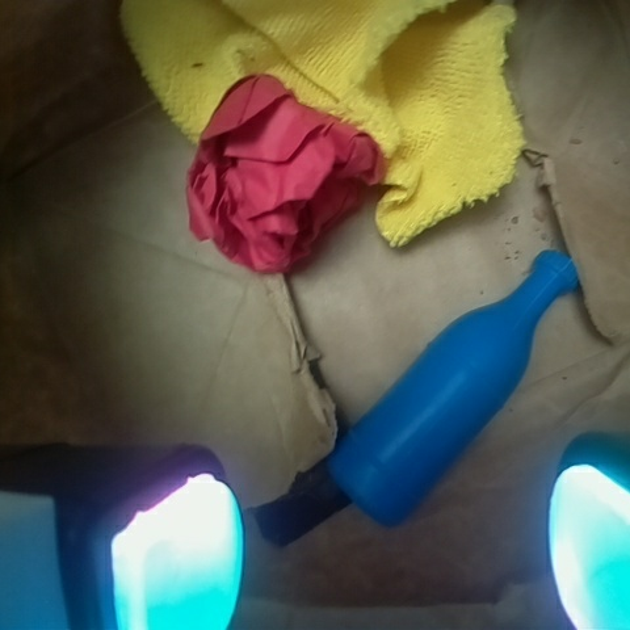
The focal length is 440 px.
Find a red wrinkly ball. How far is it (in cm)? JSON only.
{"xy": [273, 179], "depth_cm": 11.4}
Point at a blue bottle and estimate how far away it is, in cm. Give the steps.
Position in the image: (445, 394)
Edge pixels: (352, 501), (572, 265)
Size in pixels = √((572 - 352)² + (501 - 265)²) = 323 px
Real size ≈ 11.2 cm
Depth = focal length · real size / size in pixels = 440 · 11.2 / 323 = 15.3 cm
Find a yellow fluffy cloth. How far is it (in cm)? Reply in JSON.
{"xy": [373, 79], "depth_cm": 14.2}
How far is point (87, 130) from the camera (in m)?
0.157
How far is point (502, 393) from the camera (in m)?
0.146
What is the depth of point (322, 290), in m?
0.166
